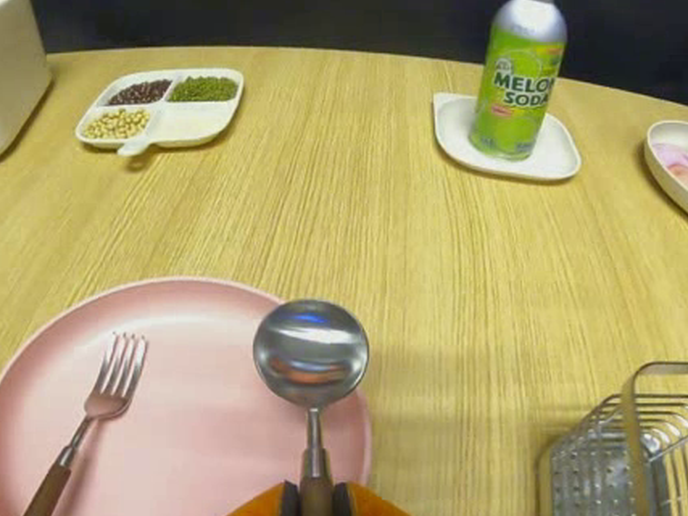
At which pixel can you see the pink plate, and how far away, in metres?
(176,432), 0.247 metres

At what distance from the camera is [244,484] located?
228 mm

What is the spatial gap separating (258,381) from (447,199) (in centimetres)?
22.8

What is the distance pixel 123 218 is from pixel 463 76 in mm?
438

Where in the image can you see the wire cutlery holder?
(669, 473)

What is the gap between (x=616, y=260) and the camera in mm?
365

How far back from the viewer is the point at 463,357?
11.66 inches

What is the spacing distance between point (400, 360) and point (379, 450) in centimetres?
6.4

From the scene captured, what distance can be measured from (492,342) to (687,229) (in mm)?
254

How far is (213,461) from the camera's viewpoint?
0.776ft

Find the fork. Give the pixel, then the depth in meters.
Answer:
(66, 473), 0.198 meters

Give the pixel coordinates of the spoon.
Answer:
[313, 384]

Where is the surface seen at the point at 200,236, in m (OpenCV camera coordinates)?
(-0.102, -0.018, 0.368)

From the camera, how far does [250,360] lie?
0.928 ft

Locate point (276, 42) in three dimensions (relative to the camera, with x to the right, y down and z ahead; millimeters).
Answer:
(-95, -362, 710)

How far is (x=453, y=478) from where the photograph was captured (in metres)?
0.24

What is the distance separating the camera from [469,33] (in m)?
0.65

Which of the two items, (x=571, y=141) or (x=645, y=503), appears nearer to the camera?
(x=645, y=503)

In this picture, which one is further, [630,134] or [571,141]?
[630,134]

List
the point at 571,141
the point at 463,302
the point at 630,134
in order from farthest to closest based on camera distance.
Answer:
the point at 630,134
the point at 571,141
the point at 463,302

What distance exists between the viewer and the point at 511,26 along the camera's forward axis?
0.36 metres
